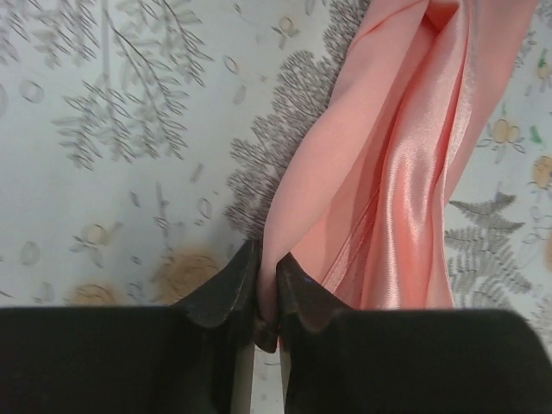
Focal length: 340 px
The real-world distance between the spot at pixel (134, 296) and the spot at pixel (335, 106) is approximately 117 mm.
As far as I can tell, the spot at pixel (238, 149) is 143 mm from the camera.
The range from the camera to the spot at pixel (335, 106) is 146 mm.
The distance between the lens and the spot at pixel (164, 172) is 136 mm.
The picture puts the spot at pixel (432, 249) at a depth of 160 mm.
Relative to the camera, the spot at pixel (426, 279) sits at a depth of 159 mm.
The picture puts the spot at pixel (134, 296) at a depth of 140 mm.
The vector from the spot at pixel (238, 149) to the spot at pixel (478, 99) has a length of 115 mm.
